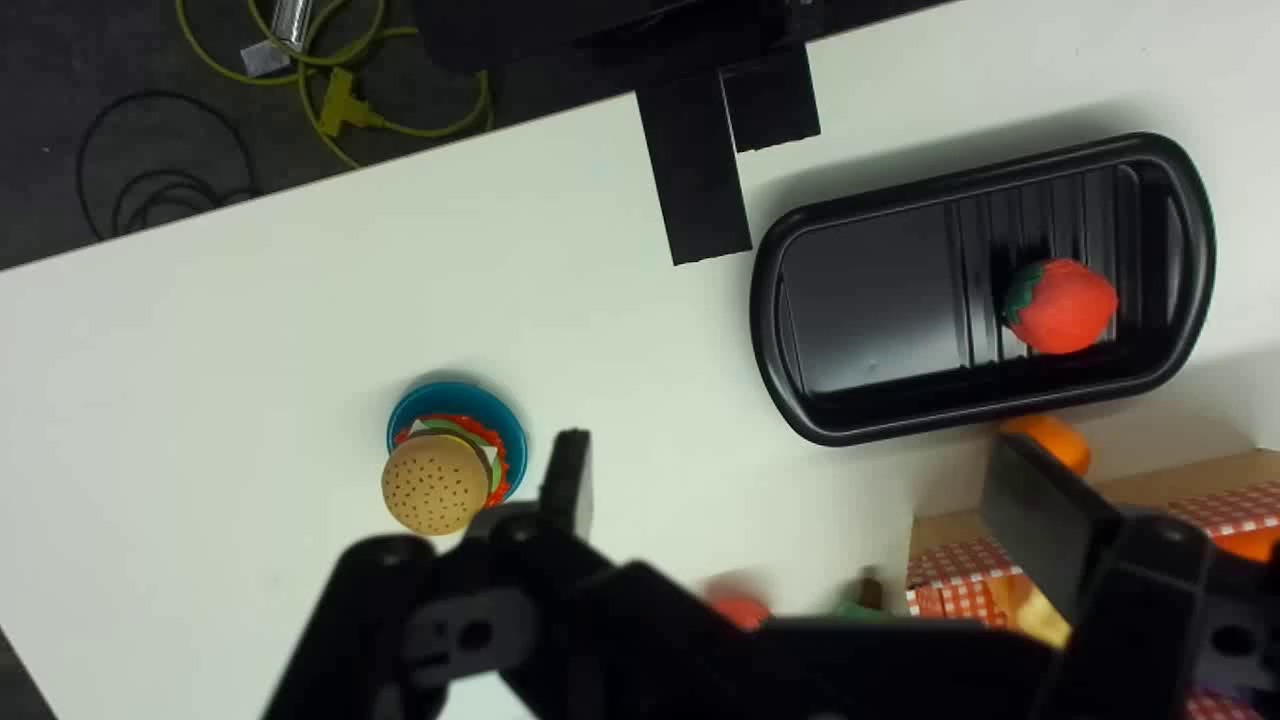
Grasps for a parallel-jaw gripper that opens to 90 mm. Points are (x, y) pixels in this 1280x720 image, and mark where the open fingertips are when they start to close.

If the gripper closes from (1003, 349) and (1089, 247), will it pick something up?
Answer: Yes

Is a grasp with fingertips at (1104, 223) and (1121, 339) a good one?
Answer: No

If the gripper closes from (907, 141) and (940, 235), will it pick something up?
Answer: Yes

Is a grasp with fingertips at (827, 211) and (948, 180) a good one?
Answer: No

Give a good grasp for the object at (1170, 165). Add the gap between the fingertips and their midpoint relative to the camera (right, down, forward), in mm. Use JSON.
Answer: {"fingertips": [[951, 148], [958, 219]], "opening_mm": 41, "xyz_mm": [179, -102, 422]}

